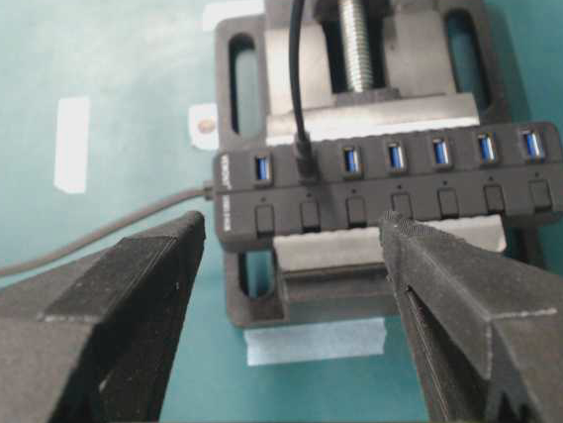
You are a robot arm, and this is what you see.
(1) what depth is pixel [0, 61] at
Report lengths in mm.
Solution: 404 mm
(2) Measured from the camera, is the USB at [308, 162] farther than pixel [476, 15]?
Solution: No
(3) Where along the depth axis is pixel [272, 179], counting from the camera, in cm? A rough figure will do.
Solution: 29 cm
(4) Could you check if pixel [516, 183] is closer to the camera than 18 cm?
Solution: No
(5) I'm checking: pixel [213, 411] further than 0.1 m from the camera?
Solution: Yes
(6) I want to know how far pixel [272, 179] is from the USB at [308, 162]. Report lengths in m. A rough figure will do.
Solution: 0.02 m
